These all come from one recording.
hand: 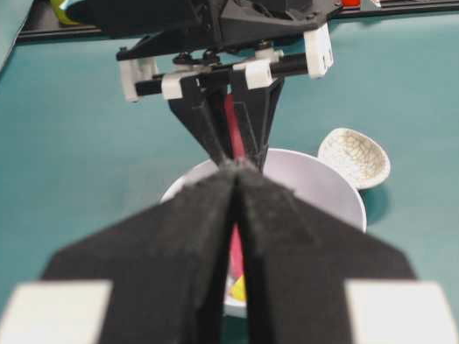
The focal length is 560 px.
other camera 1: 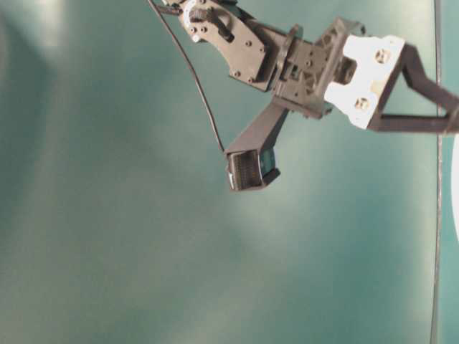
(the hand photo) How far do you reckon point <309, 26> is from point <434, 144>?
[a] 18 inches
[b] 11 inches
[b] 11 inches
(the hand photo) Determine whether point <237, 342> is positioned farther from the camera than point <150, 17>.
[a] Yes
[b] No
[a] Yes
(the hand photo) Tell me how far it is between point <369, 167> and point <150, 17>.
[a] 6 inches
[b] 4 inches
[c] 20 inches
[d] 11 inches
[d] 11 inches
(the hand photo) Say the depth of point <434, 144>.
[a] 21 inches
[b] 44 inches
[a] 21 inches
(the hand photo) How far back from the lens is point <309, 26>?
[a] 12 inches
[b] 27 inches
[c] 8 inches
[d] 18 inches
[a] 12 inches
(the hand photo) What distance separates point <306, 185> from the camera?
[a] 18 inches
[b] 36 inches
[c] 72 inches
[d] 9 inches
[a] 18 inches
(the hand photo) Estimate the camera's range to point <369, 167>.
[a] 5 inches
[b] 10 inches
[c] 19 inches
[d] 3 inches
[c] 19 inches
